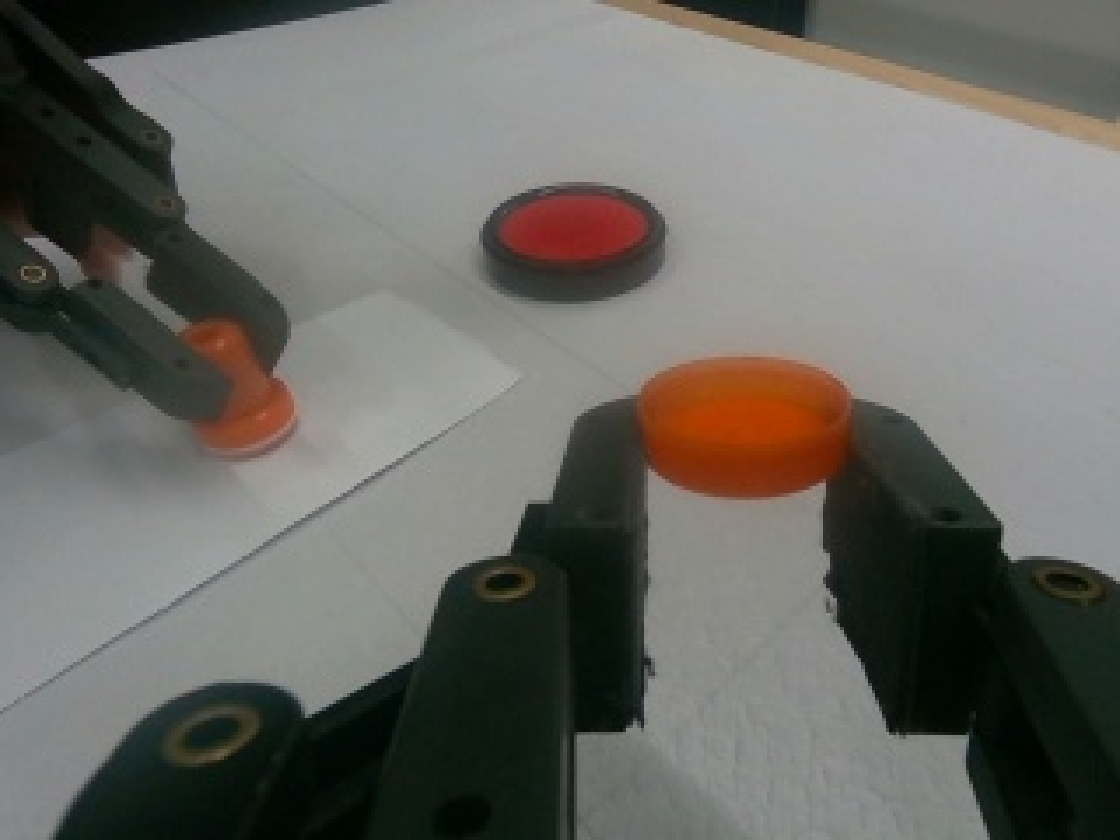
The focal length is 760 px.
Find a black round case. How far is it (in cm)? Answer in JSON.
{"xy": [572, 239], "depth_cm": 27.8}
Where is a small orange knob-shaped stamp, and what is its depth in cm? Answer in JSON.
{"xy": [239, 397], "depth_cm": 19.8}
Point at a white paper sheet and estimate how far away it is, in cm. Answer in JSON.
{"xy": [106, 509], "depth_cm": 19.5}
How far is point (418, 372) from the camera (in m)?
0.24
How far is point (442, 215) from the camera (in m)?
0.32
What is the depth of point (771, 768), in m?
0.15
